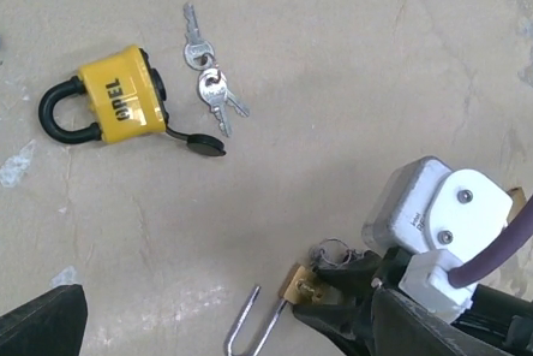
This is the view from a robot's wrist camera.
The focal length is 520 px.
lateral move to align with the silver key at [198, 52]: Left: 2.6 centimeters.
the yellow padlock distance (gripper tips): 17.0 centimeters.
TCP to the silver key at [198, 52] along tool axis: 20.7 centimeters.
